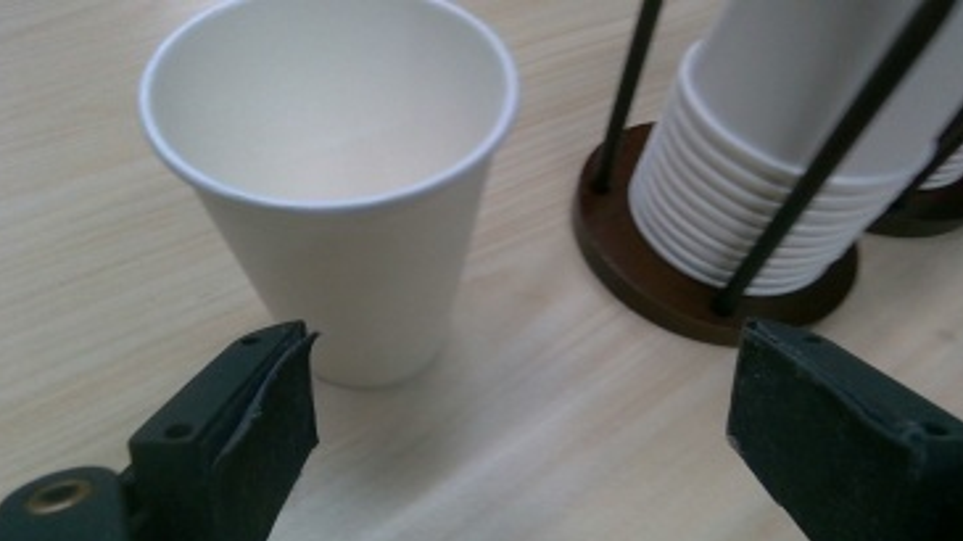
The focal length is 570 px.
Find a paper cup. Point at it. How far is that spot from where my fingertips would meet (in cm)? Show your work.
Where the fingertips would meet: pixel (516, 354), depth ≈ 11.4 cm
Paper cup: pixel (331, 170), depth ≈ 16.5 cm
Ahead = object depth - fingertip depth = 16.5 - 11.4 = 5.1 cm
Right of the fingertips ≈ -4.9 cm
Down from the fingertips ≈ -5.0 cm
Distance = √(ahead² + right² + down²) = √(5.1² + (-4.9)² + (-5.0)²) = 8.7 cm
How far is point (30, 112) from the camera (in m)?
0.235
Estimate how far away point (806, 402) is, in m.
0.077
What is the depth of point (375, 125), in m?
0.160
